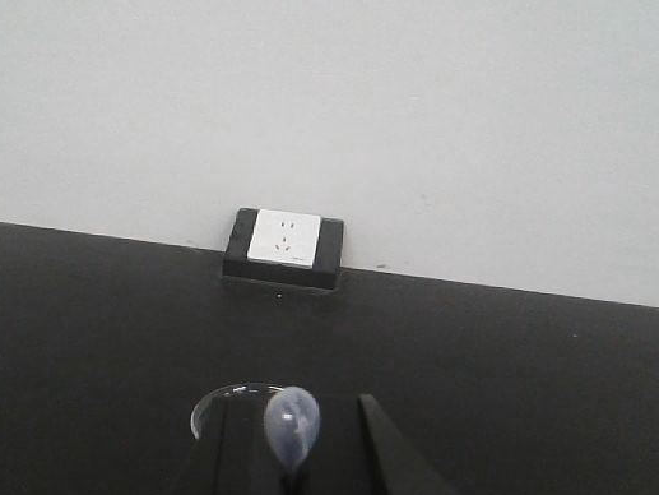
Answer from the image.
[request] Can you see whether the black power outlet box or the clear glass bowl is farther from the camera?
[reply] the black power outlet box
